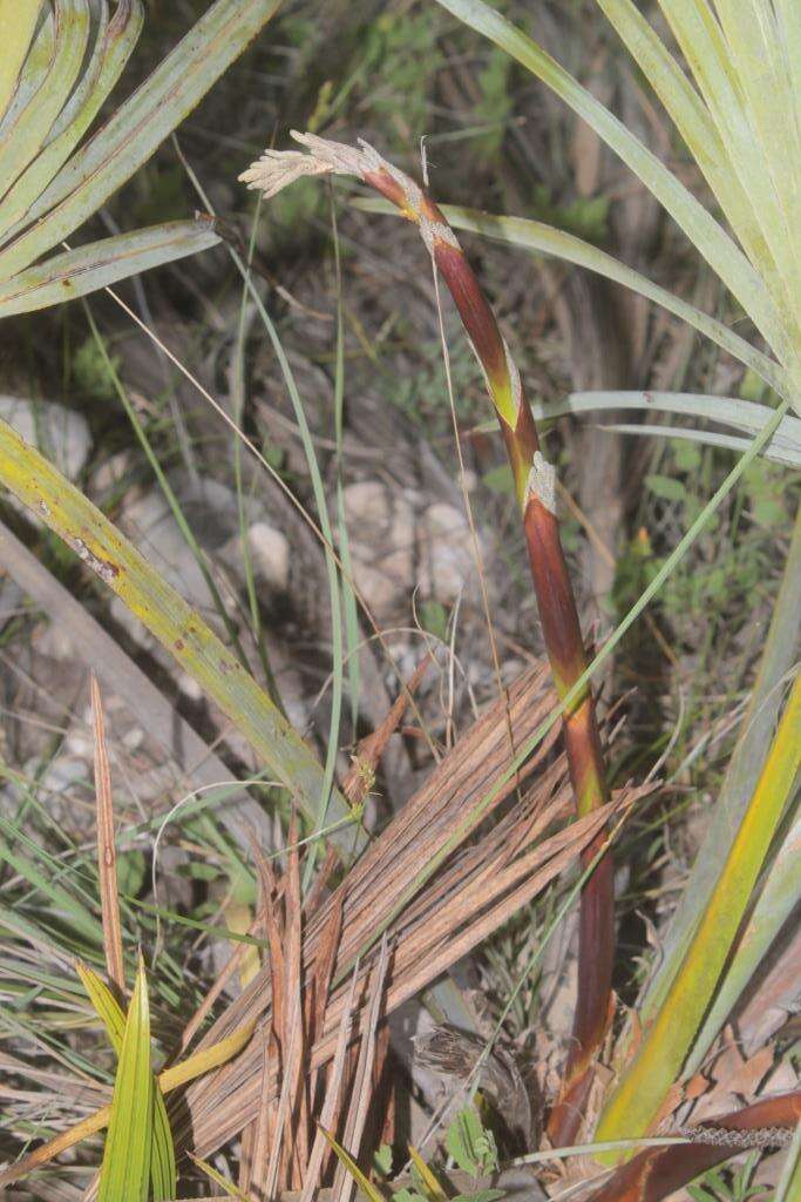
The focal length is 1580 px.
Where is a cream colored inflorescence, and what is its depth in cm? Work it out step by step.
Location: (343, 163)
Opposite edges: (265, 152), (455, 236)
Span in the image = √((455 - 265)² + (236 - 152)²) = 208 px
Physical span ≈ 10.7 cm
Depth = focal length × physical span / span in the image = 1580 × 10.7 / 208 = 81.3 cm
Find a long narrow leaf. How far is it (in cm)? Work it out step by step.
Location: (606, 269)
Opposite edges: (358, 201), (798, 399)
Span in the image = √((798 - 358)² + (399 - 201)²) = 482 px
Physical span ≈ 27.8 cm
Depth = focal length × physical span / span in the image = 1580 × 27.8 / 482 = 91.1 cm
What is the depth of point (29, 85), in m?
0.88
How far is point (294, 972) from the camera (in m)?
1.00
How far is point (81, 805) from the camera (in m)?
1.35
